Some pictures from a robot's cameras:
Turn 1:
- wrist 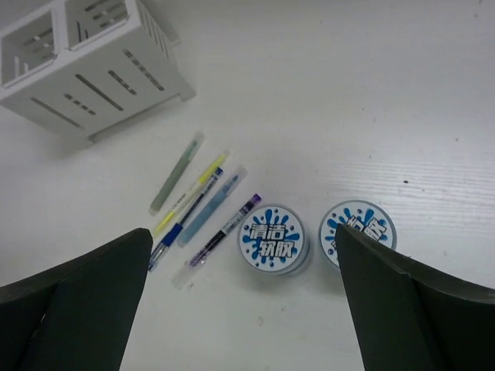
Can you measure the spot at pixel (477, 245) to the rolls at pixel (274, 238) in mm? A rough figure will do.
194 millimeters
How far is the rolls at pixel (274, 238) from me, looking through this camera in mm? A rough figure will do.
291 millimeters
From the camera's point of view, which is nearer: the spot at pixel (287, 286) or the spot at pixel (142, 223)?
the spot at pixel (287, 286)
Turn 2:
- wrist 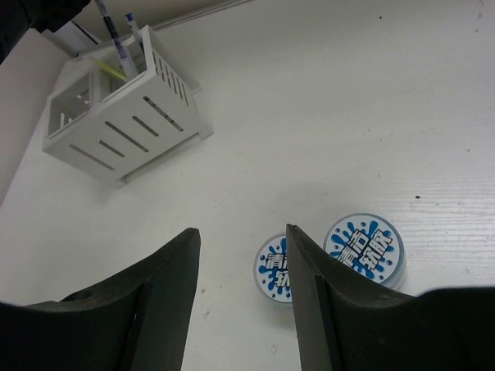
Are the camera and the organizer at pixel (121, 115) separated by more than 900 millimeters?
no
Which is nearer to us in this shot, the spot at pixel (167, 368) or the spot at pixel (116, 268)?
the spot at pixel (167, 368)
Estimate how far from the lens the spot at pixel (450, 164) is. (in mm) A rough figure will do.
319 millimeters
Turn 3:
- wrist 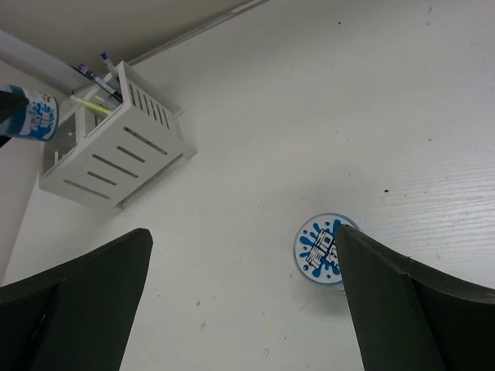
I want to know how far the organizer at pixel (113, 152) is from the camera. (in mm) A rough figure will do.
454 millimeters
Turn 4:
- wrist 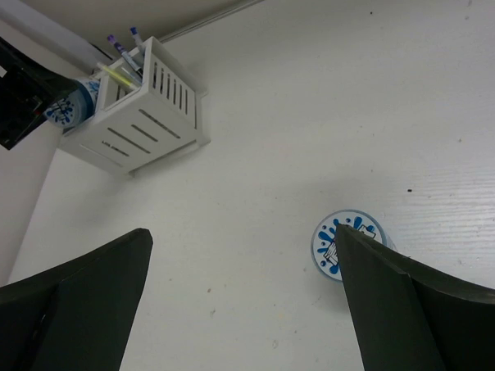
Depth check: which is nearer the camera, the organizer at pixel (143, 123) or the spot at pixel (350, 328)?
the spot at pixel (350, 328)
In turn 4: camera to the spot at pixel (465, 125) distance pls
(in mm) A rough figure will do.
316 millimeters
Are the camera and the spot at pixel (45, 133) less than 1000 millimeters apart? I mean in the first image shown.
yes
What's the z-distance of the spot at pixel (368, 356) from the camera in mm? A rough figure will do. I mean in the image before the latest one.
106 millimeters
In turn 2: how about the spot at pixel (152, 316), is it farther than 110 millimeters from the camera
no
